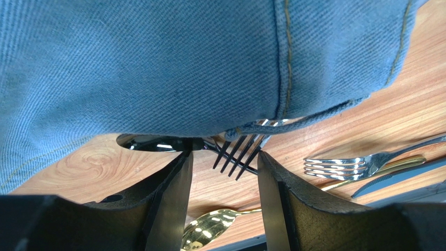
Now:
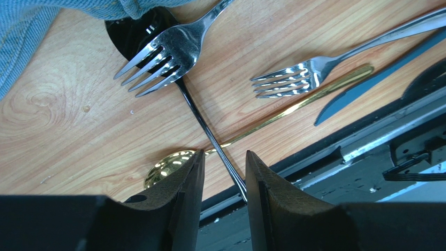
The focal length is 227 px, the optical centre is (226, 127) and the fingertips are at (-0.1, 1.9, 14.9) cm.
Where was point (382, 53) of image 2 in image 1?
[438, 147]
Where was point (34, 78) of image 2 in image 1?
[95, 142]
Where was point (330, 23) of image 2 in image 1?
[397, 121]
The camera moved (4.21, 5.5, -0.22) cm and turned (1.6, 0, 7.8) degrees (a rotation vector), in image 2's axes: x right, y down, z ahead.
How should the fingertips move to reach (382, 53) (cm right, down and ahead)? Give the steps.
Match in image 1: (438, 147)
Lens distortion: small
With the camera's turn undone = (438, 147) rotated by (-1.6, 0, -7.8) degrees = (439, 124)
Disparity in y = 124 − 53 = 71 px
Pixels from centre = 124 − 127 = -3 px
Depth = (focal length × move down − pixels from centre × move ahead) ÷ disparity = (227 × 5.5 − (-3) × (-0.22)) ÷ 71 = (1248.5 − 0.66) ÷ 71 = 1247.84 ÷ 71 = 17.6 cm
Right of the camera ≈ 12.3 cm
Down from the camera ≈ -5.8 cm
Offset = (right, down, depth) − fingertips = (12.3, -5.8, 17.6) − (-0.1, 1.9, 14.9) = (12.4, -7.7, 2.7) cm
Between the fingers? no
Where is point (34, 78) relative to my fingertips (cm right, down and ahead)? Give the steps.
Match in image 1: (95, 142)
Lens distortion: small
With the camera's turn undone = (95, 142) rotated by (-1.6, 0, -7.8) degrees = (98, 166)
Disparity in y = 166 − 78 = 88 px
Pixels from centre = 166 − 127 = 39 px
Depth = (focal length × move down − pixels from centre × move ahead) ÷ disparity = (227 × 5.5 − 39 × (-0.22)) ÷ 88 = (1248.5 − (-8.58)) ÷ 88 = 1257.08 ÷ 88 = 14.3 cm
Right of the camera ≈ -12.3 cm
Down from the camera ≈ -3.1 cm
Offset = (right, down, depth) − fingertips = (-12.3, -3.1, 14.3) − (-0.1, 1.9, 14.9) = (-12.2, -5.0, -0.6) cm
Between the fingers? no
